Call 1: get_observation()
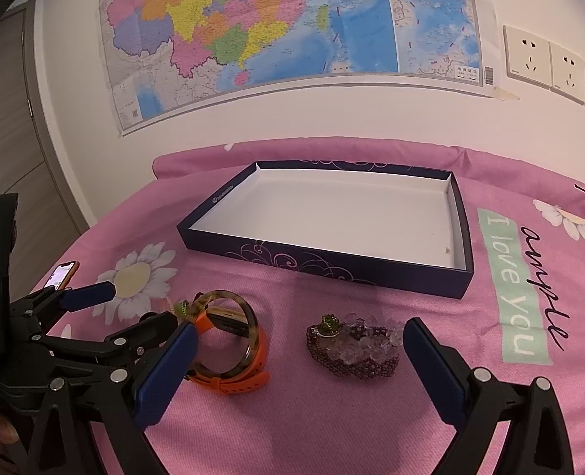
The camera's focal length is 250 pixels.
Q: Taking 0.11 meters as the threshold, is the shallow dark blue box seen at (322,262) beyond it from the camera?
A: yes
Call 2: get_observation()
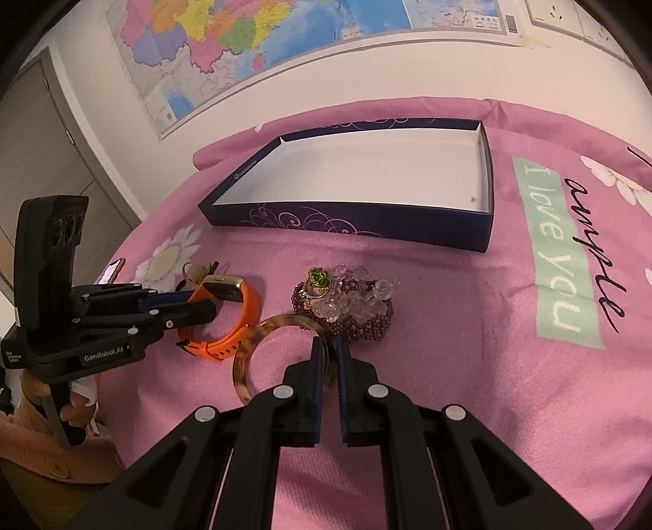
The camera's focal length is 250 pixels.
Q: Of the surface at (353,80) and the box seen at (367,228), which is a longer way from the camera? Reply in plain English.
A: The surface at (353,80).
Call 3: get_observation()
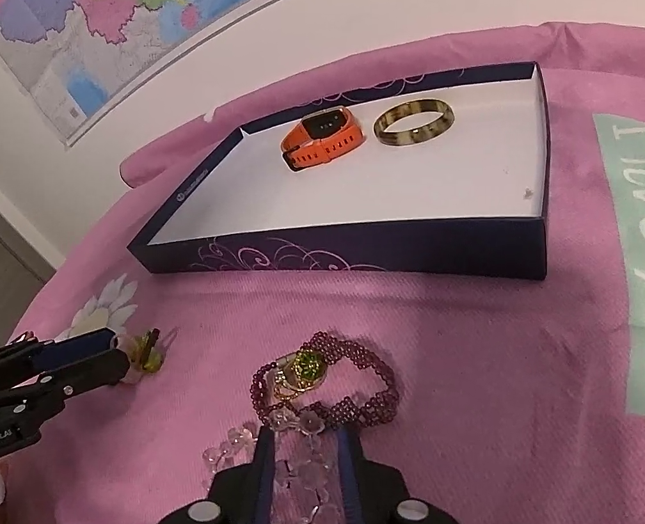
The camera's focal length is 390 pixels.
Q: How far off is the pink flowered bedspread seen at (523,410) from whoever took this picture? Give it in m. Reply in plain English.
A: 0.109 meters from the camera.
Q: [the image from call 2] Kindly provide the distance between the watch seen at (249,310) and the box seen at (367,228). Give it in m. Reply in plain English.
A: Straight line: 0.099 meters.
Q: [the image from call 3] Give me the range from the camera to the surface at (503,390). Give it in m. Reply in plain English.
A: Depth: 0.118 meters.
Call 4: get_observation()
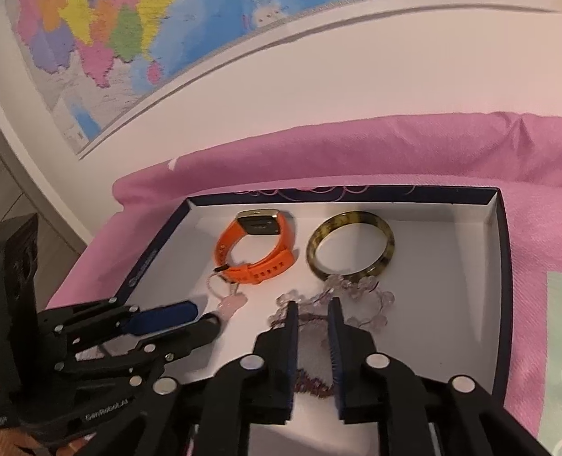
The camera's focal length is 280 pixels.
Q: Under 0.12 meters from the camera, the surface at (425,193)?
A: no
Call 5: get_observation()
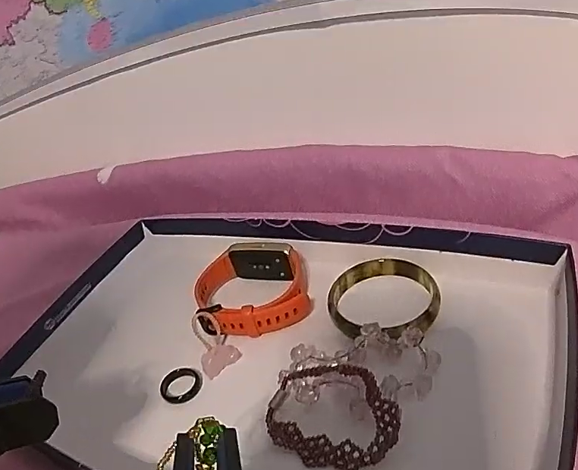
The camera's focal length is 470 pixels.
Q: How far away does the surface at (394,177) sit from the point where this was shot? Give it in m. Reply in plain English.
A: I'd estimate 0.321 meters.
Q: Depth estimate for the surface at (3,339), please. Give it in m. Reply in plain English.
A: Its depth is about 0.310 meters.
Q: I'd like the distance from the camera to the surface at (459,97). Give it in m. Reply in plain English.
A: The surface at (459,97) sits about 0.292 meters away.
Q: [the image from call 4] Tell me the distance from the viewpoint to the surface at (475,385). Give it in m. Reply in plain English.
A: Looks like 0.056 meters.
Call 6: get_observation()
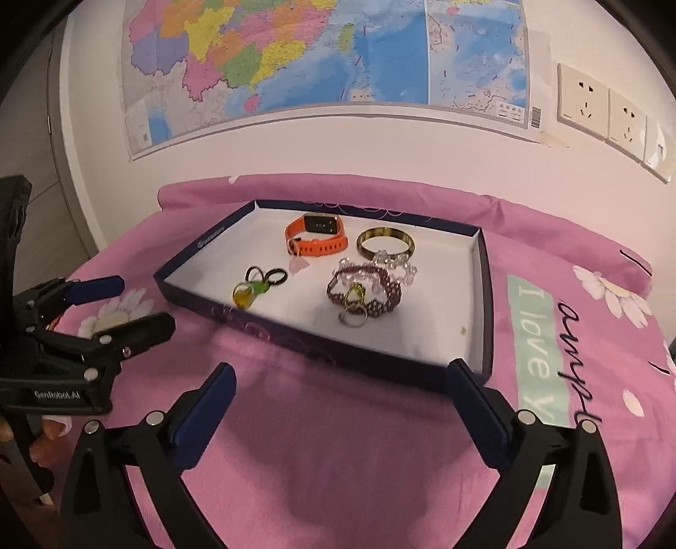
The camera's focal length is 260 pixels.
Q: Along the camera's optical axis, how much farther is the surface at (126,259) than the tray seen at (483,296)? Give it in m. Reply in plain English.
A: 0.121 meters more distance.
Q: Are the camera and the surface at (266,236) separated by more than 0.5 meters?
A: no
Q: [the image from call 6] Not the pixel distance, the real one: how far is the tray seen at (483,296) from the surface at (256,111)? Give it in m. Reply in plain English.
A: Close to 0.419 meters.
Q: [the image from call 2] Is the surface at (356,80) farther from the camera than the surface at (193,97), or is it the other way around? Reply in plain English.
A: Farther: the surface at (193,97)
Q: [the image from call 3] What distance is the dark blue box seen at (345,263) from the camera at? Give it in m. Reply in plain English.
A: That's 0.194 meters.
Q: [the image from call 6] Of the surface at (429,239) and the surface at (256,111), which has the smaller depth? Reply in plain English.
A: That would be the surface at (429,239).
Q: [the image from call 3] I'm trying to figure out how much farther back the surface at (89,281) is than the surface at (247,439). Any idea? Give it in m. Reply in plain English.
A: 0.242 meters, approximately.
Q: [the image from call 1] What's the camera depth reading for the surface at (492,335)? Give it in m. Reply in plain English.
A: Looks like 0.132 meters.
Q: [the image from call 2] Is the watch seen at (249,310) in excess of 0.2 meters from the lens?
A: no
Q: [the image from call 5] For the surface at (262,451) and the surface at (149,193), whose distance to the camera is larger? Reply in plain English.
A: It's the surface at (149,193).
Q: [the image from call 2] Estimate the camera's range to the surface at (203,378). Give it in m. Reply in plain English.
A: It's roughly 0.147 meters from the lens.
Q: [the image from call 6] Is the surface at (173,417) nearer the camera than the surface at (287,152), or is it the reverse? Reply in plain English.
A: The nearer one is the surface at (173,417).
